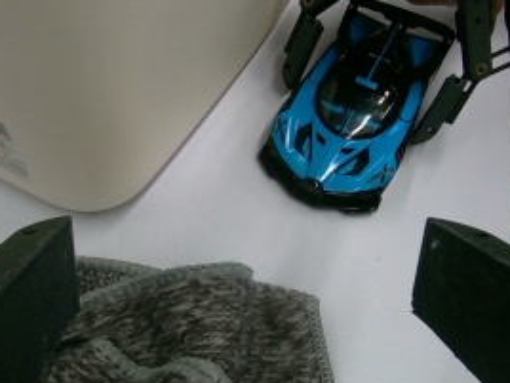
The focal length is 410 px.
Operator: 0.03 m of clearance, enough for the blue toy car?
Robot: Nope.
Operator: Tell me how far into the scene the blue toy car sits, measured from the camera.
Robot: 0.213 m, roughly.
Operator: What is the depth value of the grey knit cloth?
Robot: Its depth is about 0.130 m.
